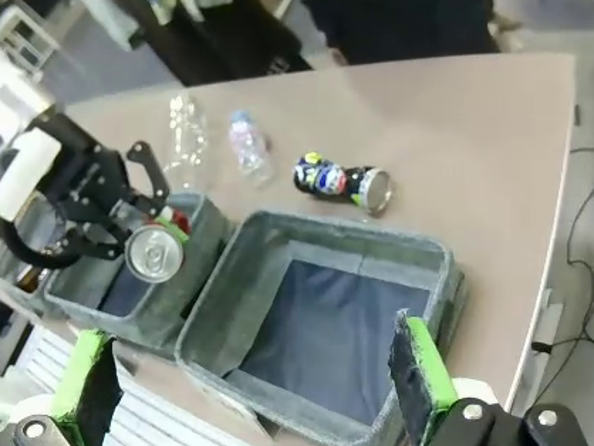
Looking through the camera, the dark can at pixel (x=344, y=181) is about 658 millimeters away.
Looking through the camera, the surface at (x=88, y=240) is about 481 millimeters away.
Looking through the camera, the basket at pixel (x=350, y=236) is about 590 millimeters away.
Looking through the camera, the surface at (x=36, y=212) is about 1099 millimeters away.
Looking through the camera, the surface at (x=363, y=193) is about 629 millimeters away.
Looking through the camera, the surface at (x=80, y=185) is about 448 millimeters away.
